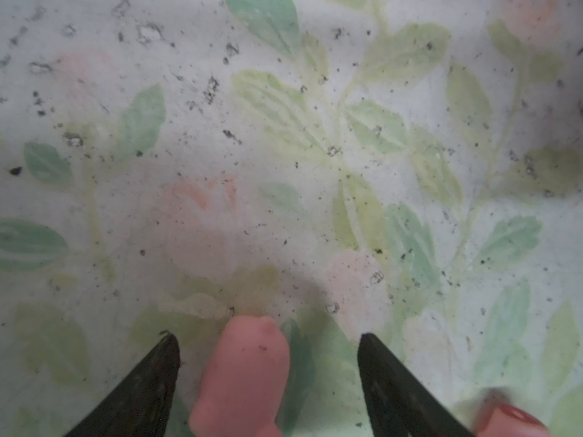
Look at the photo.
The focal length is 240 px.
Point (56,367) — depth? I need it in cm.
9.2 cm
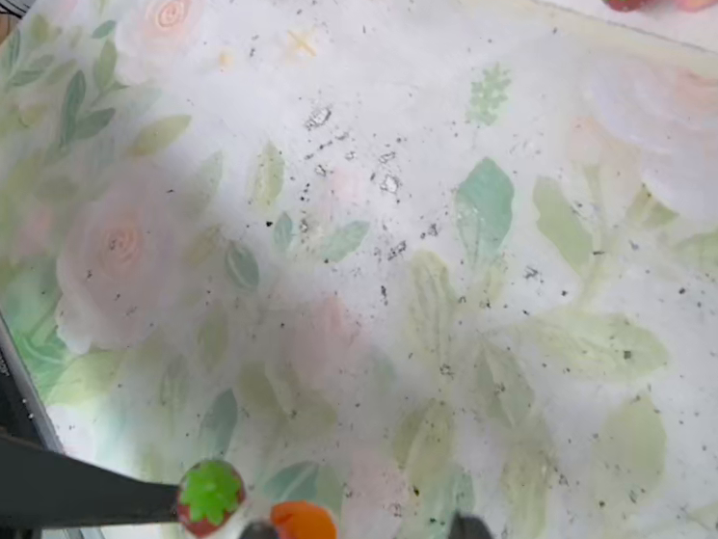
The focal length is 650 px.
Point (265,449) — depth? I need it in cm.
34.5 cm
